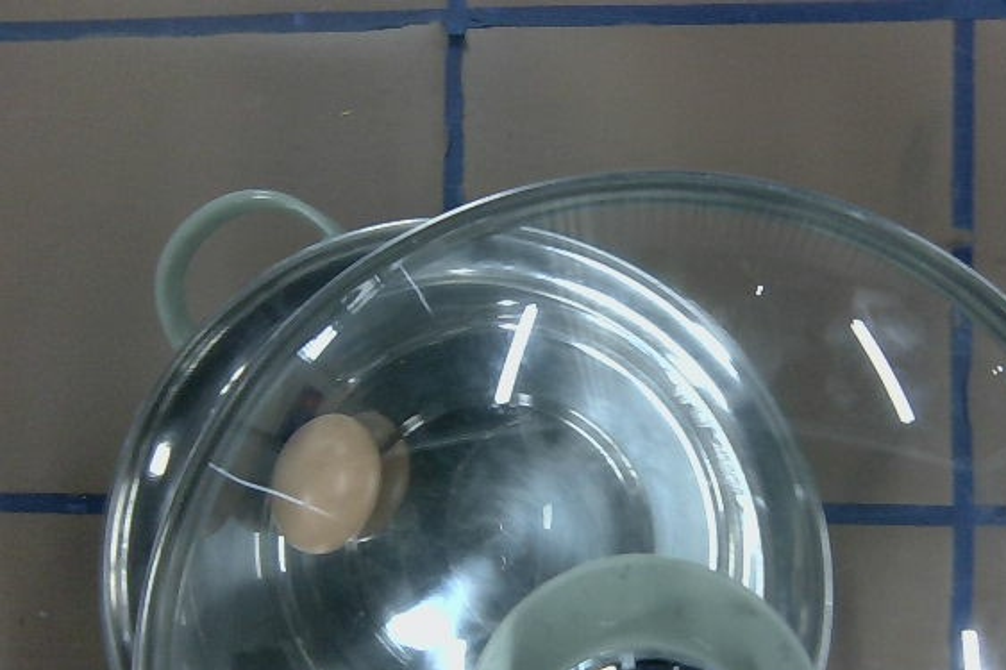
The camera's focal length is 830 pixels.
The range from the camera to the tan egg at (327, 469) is 24 cm.
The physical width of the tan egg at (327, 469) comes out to 3 cm.
